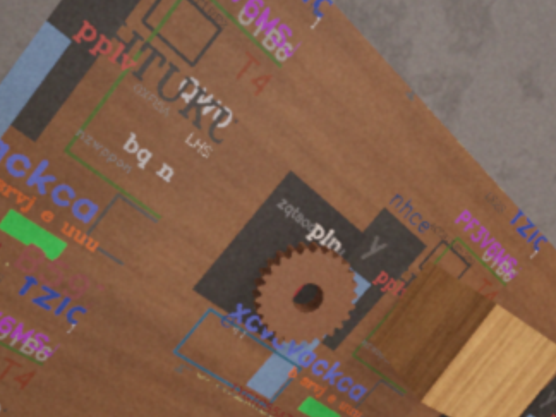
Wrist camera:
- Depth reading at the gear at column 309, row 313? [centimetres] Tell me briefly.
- Close to 19.7 centimeters.
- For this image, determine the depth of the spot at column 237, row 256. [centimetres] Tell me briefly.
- Somewhere near 19.3 centimeters.
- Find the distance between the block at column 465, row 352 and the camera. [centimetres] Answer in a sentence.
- That's 17.2 centimeters.
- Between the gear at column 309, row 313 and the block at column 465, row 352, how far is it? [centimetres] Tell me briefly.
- Approximately 6.5 centimeters.
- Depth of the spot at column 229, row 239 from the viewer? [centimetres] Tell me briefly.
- About 19.0 centimeters from the camera.
